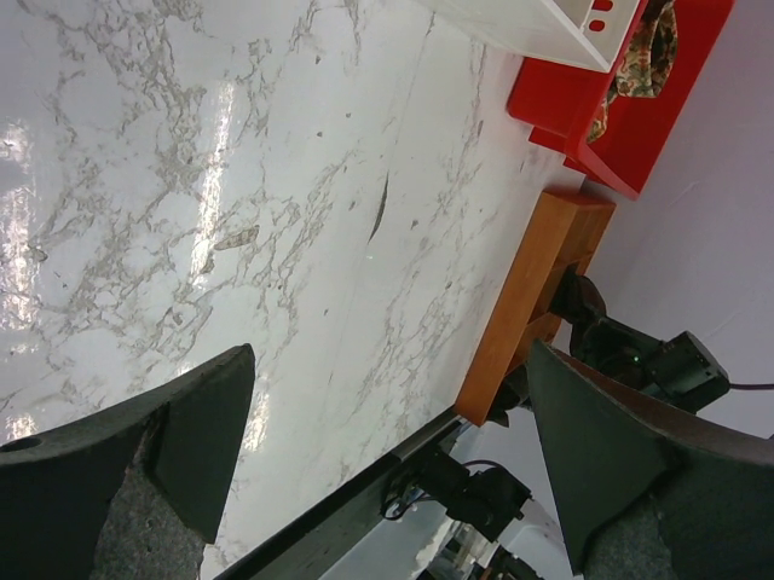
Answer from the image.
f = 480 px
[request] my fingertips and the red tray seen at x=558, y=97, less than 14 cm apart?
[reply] no
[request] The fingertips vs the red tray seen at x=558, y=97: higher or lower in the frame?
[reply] lower
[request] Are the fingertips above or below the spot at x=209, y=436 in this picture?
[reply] above
